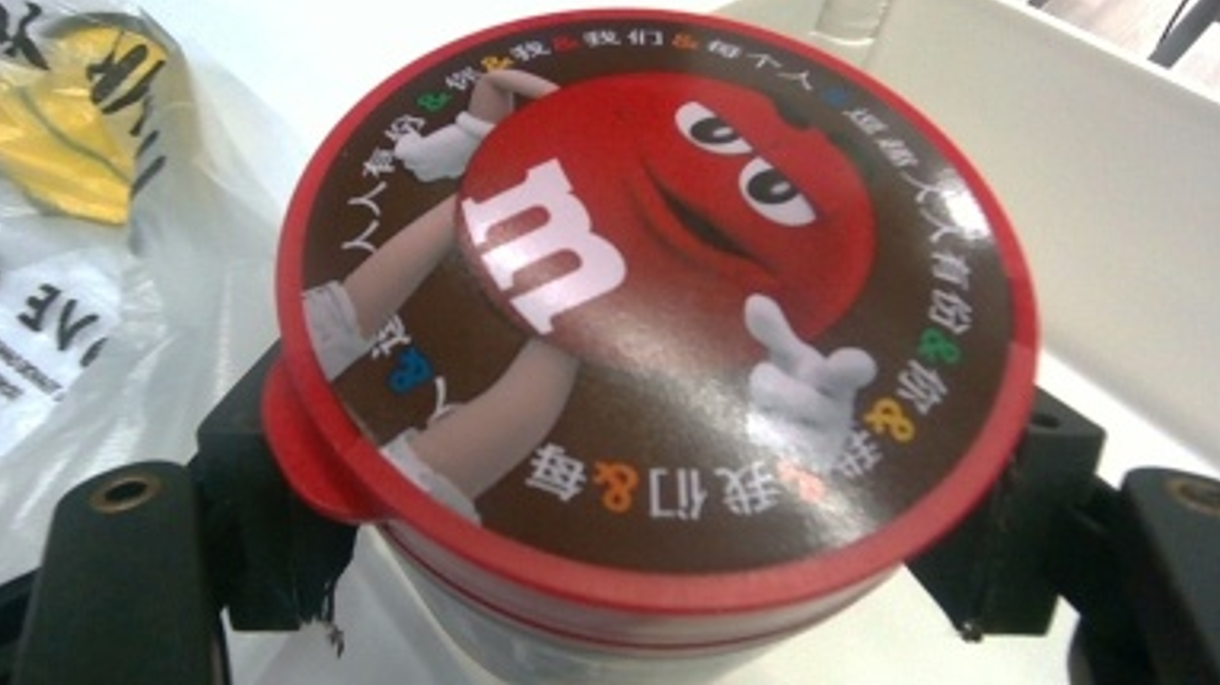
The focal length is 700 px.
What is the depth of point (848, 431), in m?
0.059
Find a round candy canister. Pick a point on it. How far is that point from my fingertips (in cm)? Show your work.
Where the fingertips would meet: pixel (601, 342), depth ~ 11.2 cm
Round candy canister: pixel (654, 377), depth ~ 6.1 cm
Forward = object depth - fingertip depth = 6.1 - 11.2 = -5.1 cm
Right of the fingertips ~ 0.1 cm
Down from the fingertips ~ 0.0 cm
Distance = sqrt(forward**2 + right**2 + down**2) = sqrt((-5.1)**2 + 0.1**2 + 0.0**2) = 5.1 cm
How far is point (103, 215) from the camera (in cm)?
22.1
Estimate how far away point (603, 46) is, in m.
0.085
